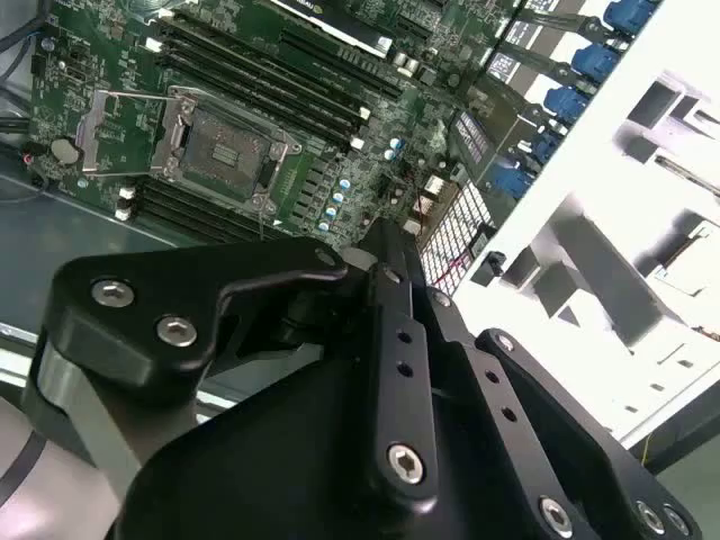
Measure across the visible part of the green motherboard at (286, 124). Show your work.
Actual size ≈ 31.7 cm
Endpoints: (32, 124), (451, 124)
Size in the image = 451 - 32 = 419 px
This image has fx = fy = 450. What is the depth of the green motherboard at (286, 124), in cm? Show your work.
Distance = focal length × actual size / size in the image = 450 × 31.7 / 419 = 34.0 cm
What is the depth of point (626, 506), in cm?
7.6
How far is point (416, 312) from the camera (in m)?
0.124
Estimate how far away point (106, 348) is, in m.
0.066
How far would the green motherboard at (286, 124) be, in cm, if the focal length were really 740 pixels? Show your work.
Distance = focal length × actual size / size in the image = 740 × 31.7 / 419 = 56.0 cm
